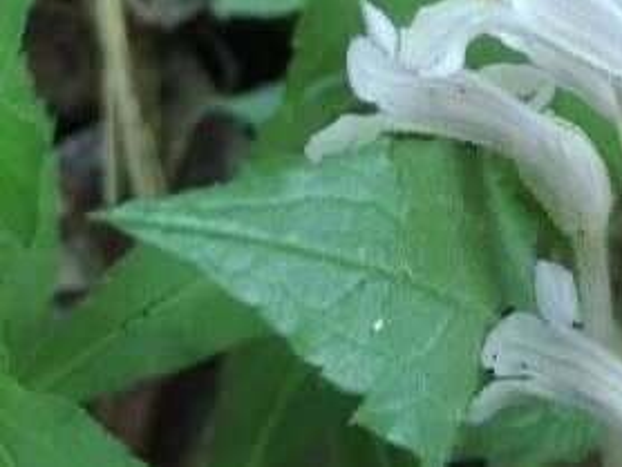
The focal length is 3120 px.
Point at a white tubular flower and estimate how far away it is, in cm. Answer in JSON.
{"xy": [576, 34], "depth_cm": 20.5}
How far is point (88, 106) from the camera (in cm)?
34.0
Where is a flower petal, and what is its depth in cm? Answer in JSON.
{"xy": [558, 296], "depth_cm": 21.4}
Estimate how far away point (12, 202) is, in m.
0.20
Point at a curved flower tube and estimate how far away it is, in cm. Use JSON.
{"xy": [488, 128], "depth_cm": 21.1}
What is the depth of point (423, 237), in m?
0.21
